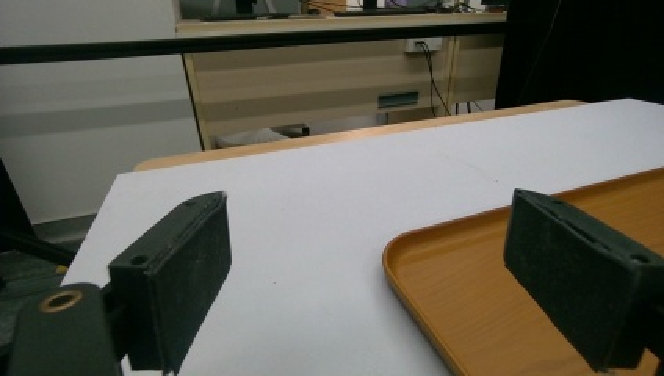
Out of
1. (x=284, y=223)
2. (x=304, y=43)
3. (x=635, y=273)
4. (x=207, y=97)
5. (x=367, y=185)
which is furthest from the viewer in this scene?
(x=207, y=97)

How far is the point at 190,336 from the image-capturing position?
0.076 m

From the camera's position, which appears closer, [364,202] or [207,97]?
[364,202]

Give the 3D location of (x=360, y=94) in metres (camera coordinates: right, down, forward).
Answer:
(0.124, -0.409, 1.493)

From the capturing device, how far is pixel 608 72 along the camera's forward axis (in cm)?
115.2

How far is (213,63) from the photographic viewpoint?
4.089ft

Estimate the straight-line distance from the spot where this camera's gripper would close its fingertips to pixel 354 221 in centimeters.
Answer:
16.5

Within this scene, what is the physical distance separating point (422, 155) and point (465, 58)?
137.3 centimetres

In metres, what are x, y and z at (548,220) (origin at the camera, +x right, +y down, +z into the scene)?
(0.053, 0.008, 0.083)

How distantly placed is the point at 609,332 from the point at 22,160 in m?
1.555

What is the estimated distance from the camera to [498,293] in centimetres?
20.0

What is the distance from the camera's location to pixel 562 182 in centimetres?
32.5

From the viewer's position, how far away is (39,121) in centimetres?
111.7

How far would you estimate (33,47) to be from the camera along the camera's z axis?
0.834m

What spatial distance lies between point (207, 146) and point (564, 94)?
1.413 metres

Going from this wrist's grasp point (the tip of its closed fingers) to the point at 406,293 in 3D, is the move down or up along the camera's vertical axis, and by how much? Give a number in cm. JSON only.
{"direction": "down", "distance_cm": 5.2}

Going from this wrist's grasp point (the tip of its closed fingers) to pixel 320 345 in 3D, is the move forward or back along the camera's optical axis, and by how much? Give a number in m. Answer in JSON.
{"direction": "forward", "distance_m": 0.062}

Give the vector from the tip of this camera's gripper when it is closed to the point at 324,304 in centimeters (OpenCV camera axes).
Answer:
(-1.4, 6.1, 8.6)

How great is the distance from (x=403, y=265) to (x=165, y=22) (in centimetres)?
124.2

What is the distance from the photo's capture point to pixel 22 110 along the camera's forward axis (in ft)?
3.575

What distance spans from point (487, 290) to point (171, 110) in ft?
4.232

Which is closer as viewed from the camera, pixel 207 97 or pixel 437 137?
pixel 437 137

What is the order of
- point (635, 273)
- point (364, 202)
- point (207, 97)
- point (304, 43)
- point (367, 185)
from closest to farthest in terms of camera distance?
point (635, 273), point (364, 202), point (367, 185), point (304, 43), point (207, 97)

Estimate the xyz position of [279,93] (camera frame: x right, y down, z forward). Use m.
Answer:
(-0.217, -0.385, 1.380)

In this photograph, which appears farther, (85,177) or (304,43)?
(85,177)

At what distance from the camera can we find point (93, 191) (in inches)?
49.99

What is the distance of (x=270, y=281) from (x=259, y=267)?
17 mm
